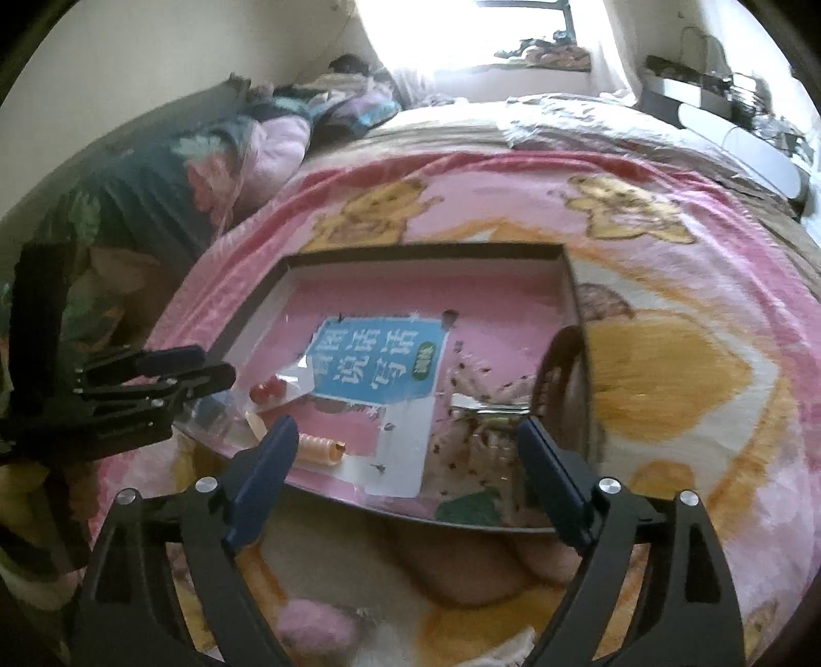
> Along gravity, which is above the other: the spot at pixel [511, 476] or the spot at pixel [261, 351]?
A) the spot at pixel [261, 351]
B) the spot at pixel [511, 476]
B)
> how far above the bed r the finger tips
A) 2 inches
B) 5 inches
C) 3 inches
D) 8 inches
C)
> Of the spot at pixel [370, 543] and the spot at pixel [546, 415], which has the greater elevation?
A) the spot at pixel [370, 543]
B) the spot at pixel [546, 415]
B)
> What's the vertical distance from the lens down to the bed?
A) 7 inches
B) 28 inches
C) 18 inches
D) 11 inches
A)
